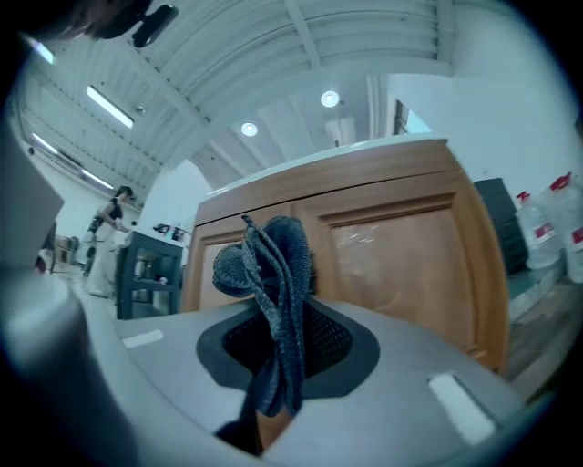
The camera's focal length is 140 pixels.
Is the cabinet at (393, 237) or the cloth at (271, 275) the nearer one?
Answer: cloth
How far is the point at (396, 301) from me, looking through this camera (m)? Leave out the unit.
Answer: 0.122
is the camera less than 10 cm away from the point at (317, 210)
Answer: no
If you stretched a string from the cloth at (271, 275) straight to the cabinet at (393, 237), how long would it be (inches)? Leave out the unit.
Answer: 5.8
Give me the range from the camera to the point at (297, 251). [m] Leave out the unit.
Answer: 0.099
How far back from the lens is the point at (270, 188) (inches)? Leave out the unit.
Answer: 9.8
